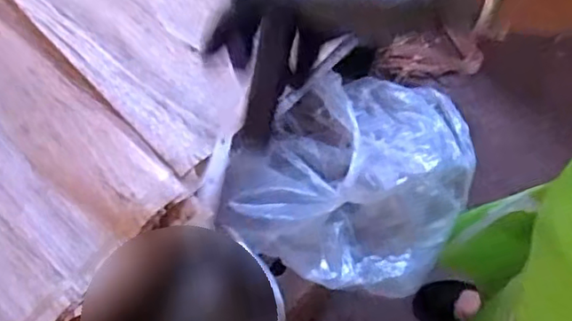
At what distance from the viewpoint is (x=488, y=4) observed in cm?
36.7

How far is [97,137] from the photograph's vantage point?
1.670 ft

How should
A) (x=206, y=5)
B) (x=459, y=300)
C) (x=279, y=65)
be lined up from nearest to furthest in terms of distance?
(x=279, y=65), (x=206, y=5), (x=459, y=300)

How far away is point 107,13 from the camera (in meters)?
0.562

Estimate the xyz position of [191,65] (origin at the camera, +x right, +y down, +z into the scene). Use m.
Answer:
(-0.085, -0.085, 0.548)

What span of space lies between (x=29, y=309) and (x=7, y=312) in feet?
0.055

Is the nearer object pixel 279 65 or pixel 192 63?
pixel 279 65

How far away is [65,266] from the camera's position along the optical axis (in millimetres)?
478

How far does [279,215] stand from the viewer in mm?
570

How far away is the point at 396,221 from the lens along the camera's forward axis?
652 mm

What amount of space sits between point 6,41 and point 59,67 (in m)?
0.058

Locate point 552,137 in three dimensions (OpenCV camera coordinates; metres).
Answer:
(0.589, -0.052, 1.352)

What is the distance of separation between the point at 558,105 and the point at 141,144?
1.097m

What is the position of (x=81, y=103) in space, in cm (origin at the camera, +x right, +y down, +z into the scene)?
(-17.4, -4.9, 52.0)

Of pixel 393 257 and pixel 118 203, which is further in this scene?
pixel 393 257

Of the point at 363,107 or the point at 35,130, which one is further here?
the point at 363,107

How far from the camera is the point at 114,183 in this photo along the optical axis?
49.3cm

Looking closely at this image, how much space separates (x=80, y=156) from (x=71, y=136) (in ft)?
0.067

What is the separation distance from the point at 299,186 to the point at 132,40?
0.673ft

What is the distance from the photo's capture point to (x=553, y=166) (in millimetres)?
1355

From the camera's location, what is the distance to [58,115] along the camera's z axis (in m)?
0.518

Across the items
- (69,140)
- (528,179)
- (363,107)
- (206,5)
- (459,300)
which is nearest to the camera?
(69,140)

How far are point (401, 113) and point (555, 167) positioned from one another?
0.834 metres
